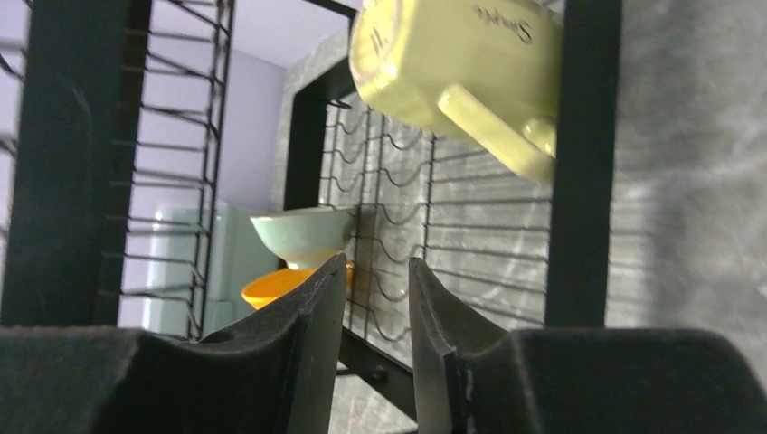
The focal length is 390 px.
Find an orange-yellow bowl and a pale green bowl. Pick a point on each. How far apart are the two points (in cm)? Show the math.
Orange-yellow bowl: pixel (283, 280), depth ≈ 45.0 cm
Pale green bowl: pixel (305, 234), depth ≈ 39.5 cm
Difference in the image plane ≈ 6.7 cm
Depth difference = 45.0 − 39.5 = 5.5 cm
Distance = √(difference in the image plane² + depth difference²) = √(6.7² + 5.5²) = 8.7 cm
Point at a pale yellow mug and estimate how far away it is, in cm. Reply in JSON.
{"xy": [454, 59], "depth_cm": 17.2}
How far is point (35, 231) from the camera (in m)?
0.092
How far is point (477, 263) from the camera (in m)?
0.304
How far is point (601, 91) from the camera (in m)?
0.191
